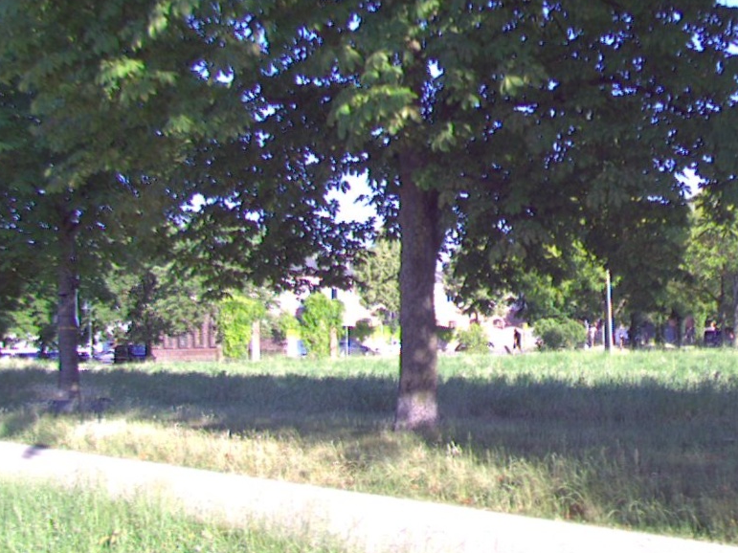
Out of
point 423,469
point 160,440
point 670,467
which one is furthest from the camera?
point 160,440

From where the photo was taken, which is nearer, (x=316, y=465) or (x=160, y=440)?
(x=316, y=465)

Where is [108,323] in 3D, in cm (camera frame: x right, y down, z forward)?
(-1766, 332, 7129)

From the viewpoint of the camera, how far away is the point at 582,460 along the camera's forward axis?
9.15 metres

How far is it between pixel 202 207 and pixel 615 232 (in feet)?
21.5

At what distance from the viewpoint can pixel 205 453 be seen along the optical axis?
1234 cm

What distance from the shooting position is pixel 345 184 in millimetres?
15584

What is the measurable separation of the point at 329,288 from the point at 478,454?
6.19 meters

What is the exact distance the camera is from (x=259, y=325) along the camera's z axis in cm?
6550

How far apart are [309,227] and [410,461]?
20.2ft

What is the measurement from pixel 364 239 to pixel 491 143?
3870 millimetres

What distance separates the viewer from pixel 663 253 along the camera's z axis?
1108 cm

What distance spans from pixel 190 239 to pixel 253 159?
2.32 meters

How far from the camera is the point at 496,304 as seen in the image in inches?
628

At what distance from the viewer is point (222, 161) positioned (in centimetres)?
1464

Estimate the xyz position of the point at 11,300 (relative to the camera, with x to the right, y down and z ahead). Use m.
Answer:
(-10.48, 0.75, 31.44)

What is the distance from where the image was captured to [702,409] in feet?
43.1

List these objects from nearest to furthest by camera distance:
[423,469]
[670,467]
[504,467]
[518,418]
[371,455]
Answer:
[670,467], [504,467], [423,469], [371,455], [518,418]

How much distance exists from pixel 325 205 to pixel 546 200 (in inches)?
116

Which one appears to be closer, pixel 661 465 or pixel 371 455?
pixel 661 465

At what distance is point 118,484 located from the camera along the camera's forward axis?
11222 millimetres

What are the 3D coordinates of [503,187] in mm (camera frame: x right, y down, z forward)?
(1876, -1218, 13258)
